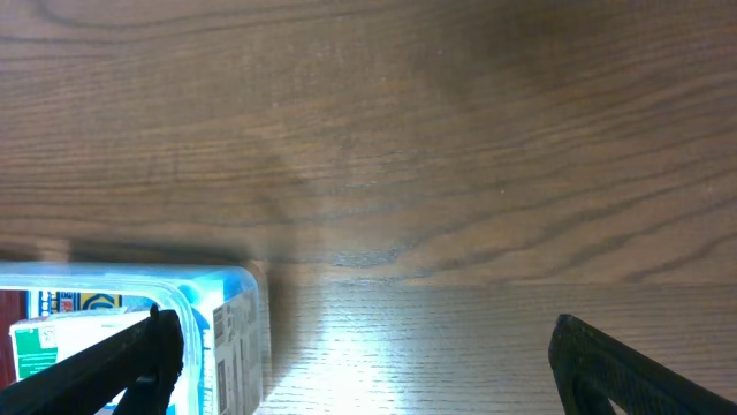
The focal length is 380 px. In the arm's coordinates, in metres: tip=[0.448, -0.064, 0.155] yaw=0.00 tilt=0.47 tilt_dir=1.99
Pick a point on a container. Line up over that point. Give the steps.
Container: at (190, 289)
Going straight down, the gripper lands at: (414, 256)
Offset right in the picture ≈ -0.130 m
Offset up in the picture ≈ -0.017 m
Picture right, in the arm's axes = (cos(yaw), sin(yaw)) = (cos(0.00), sin(0.00)) = (1.000, 0.000)
Picture up, in the arm's axes = (-sin(yaw), cos(yaw)) = (0.000, 1.000)
Move = offset right × picture right + offset up × picture up = -0.130 × (1.000, 0.000) + (-0.017) × (0.000, 1.000) = (-0.130, -0.017) m
Goal = tip + move = (0.448, -0.064) + (-0.130, -0.017) = (0.318, -0.081) m
Distance to move = √((-0.130)² + (-0.017)²) = 0.131 m
Lined up to begin with (within 0.02 m)? 0.131 ≥ 0.02, so no
